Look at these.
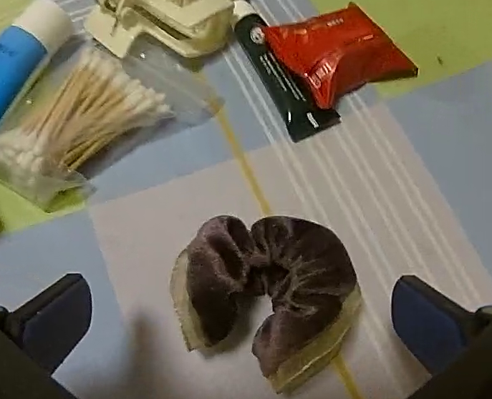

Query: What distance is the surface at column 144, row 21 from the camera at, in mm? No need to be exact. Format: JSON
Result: {"answer_mm": 243}
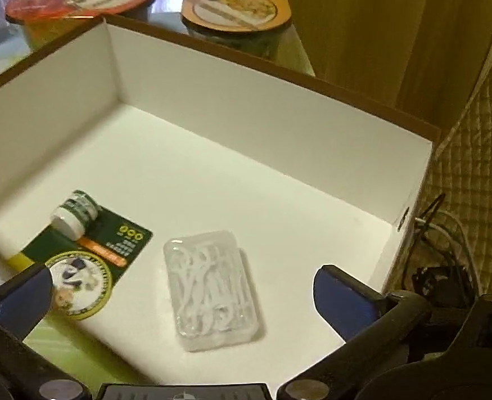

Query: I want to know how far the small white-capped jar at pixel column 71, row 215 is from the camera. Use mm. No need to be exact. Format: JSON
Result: {"answer_mm": 330}
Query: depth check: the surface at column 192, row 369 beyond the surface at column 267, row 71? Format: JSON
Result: {"answer": false}
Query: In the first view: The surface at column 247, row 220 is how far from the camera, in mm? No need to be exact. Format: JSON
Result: {"answer_mm": 223}
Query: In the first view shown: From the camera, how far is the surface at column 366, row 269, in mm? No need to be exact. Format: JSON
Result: {"answer_mm": 213}
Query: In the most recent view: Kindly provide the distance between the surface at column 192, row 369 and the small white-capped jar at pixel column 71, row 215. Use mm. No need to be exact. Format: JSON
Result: {"answer_mm": 159}
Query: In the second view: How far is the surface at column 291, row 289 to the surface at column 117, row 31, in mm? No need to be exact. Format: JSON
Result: {"answer_mm": 302}
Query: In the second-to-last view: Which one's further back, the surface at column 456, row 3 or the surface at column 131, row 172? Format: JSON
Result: {"answer": "surface at column 456, row 3"}
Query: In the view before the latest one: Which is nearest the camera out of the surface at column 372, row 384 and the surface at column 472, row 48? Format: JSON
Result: {"answer": "surface at column 372, row 384"}
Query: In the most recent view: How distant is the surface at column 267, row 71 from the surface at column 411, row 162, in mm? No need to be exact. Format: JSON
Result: {"answer_mm": 138}
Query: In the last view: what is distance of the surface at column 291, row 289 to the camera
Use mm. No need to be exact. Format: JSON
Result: {"answer_mm": 335}
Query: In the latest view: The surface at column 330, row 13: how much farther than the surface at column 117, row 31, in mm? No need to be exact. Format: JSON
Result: {"answer_mm": 270}
